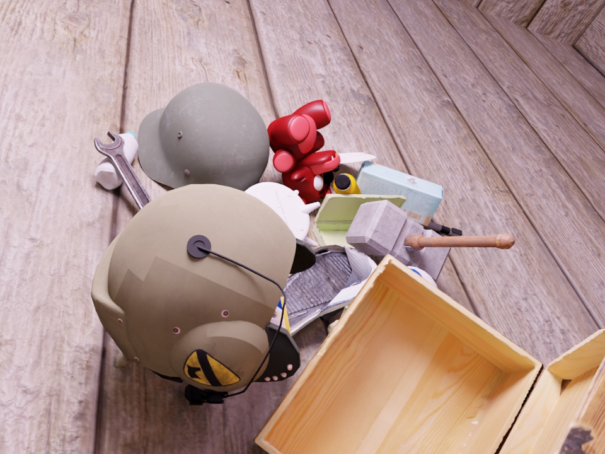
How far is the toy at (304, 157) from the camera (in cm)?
107.2
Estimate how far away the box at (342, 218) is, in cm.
107.0
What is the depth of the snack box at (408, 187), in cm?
118.3
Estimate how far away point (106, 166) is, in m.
0.939
